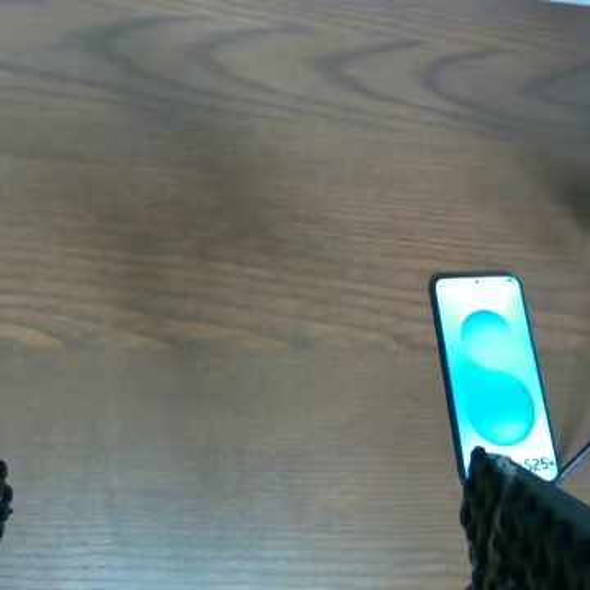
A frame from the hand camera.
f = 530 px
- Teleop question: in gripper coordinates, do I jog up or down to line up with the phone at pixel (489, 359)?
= down
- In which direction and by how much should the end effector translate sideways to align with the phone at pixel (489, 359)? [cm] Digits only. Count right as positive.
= +18.8
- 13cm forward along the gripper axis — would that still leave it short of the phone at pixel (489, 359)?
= Yep.
